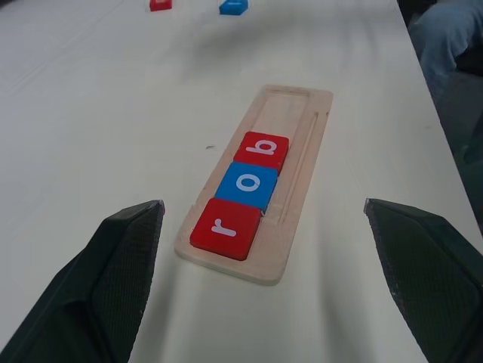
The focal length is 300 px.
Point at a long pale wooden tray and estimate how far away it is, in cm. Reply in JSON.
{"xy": [292, 113], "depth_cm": 22.9}
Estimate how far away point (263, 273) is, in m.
0.145
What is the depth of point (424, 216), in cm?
8.1
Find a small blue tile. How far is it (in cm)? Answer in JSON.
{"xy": [247, 184], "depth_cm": 17.3}
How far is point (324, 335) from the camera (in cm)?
12.7
